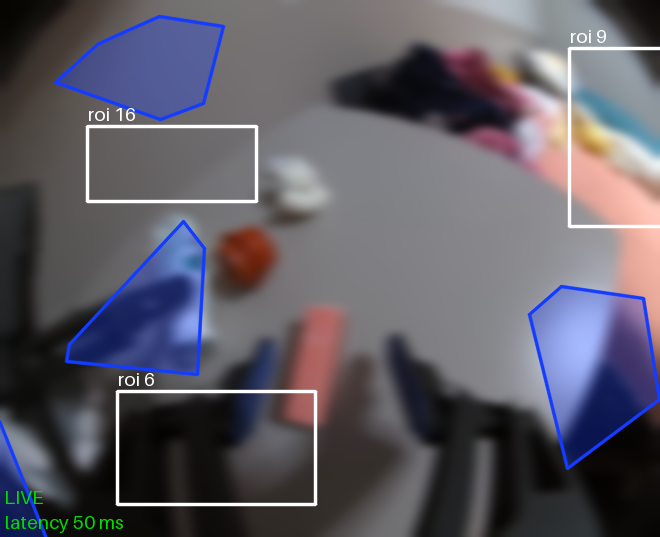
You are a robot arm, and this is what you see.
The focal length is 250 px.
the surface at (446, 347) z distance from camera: 0.13m
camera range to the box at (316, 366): 0.12m
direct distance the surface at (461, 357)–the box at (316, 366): 0.08m
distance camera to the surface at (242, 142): 0.35m
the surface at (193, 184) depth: 0.33m
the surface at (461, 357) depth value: 0.12m
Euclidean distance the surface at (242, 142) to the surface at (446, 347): 0.40m
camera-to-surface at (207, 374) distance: 0.15m
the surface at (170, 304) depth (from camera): 0.12m
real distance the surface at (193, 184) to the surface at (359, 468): 0.40m
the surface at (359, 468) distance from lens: 0.10m
